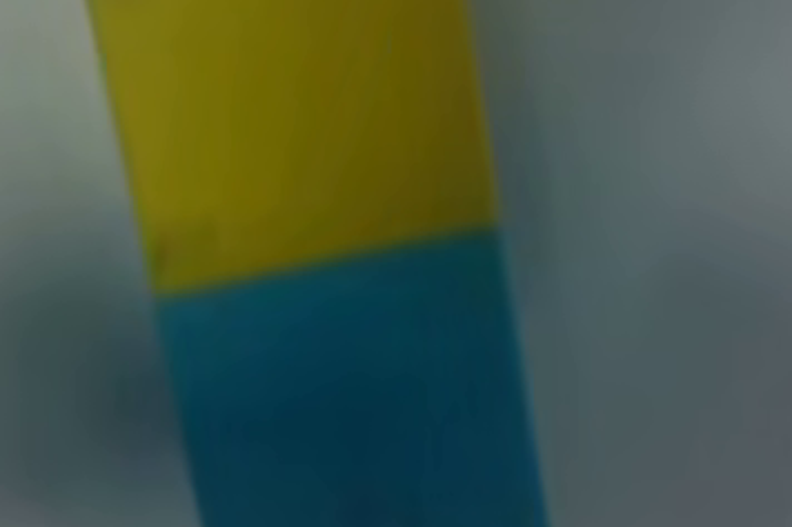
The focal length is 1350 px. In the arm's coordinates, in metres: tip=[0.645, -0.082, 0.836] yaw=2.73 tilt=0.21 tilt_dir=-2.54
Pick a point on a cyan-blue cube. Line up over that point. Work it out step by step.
Cyan-blue cube: at (350, 414)
Where the gripper would land: (230, 354)
Gap right in the picture ~ 0.014 m
Gap up in the picture ~ -0.008 m
Picture right, in the arm's axes = (cos(yaw), sin(yaw)) = (cos(2.73), sin(2.73)) = (-0.916, 0.400)
Picture up, in the arm's axes = (-sin(yaw), cos(yaw)) = (-0.400, -0.916)
Move = gap right * picture right + gap up * picture up = 0.014 * (-0.916, 0.400) + (-0.008) * (-0.400, -0.916) = (-0.010, 0.013) m
New position = tip + move = (0.645, -0.082) + (-0.010, 0.013) = (0.635, -0.069) m
Length of the move = sqrt((-0.010)**2 + 0.013**2) = 0.016 m
Lined up already (within 0.02 m)? 0.016 < 0.02, so yes
